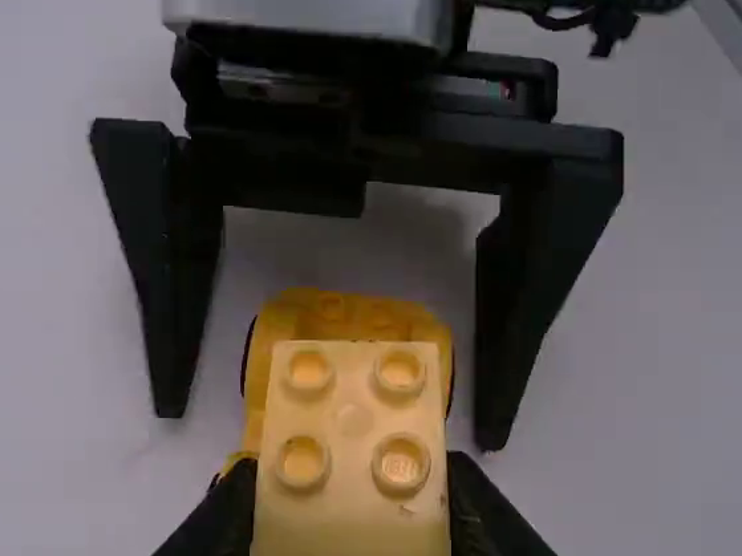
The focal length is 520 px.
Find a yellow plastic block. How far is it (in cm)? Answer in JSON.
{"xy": [353, 503], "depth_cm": 8.2}
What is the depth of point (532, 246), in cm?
13.2
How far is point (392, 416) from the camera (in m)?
0.089
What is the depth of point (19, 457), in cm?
14.9
